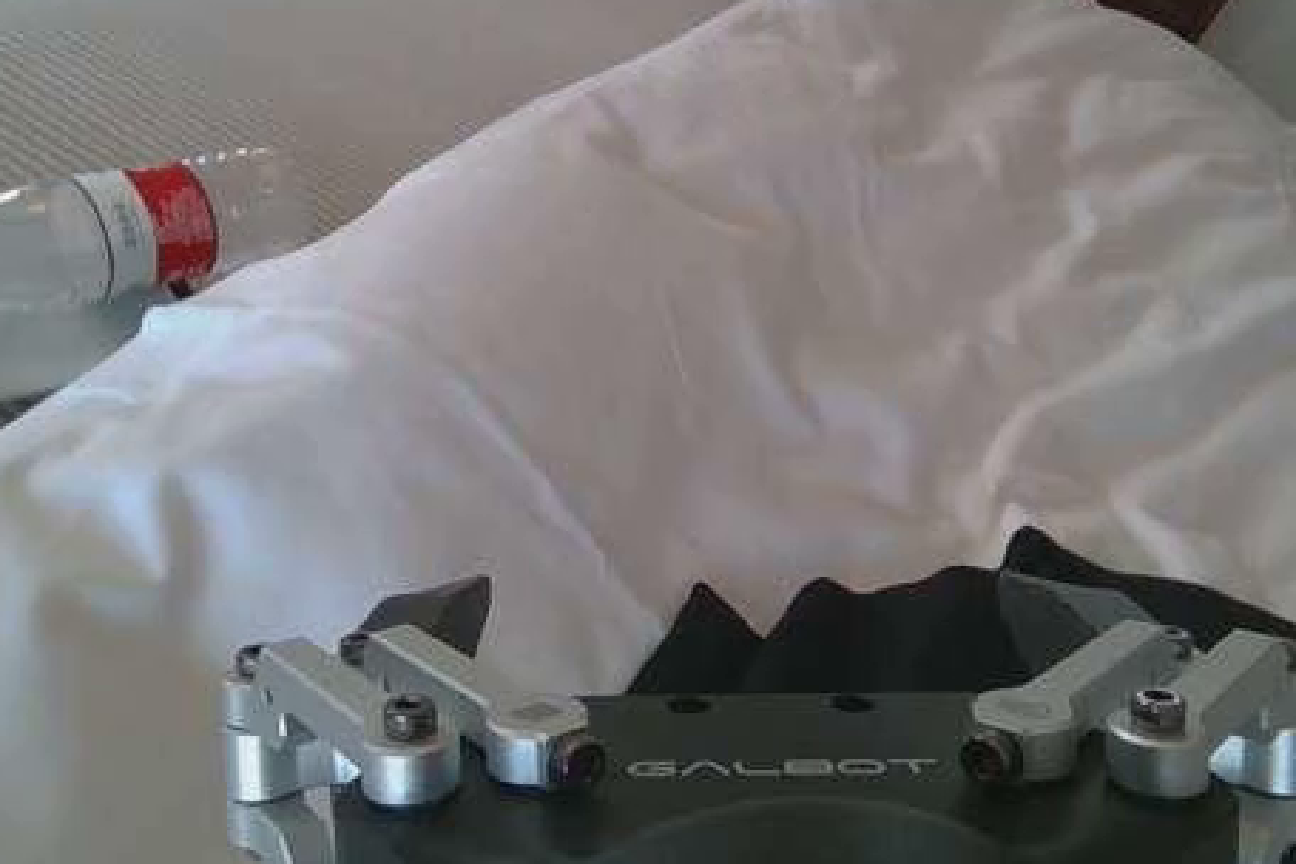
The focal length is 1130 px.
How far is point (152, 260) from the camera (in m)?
0.563
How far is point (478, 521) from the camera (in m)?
0.316
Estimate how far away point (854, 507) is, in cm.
44.5
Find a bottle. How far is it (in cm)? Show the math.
Pixel: (86, 240)
Edge pixels: (72, 176), (97, 302)
Apparent span = √((97 - 72)² + (302 - 176)²) = 128 px
True span ≈ 6.2 cm
Distance from the camera = focal length × true span / apparent span = 1130 × 6.2 / 128 = 54.7 cm
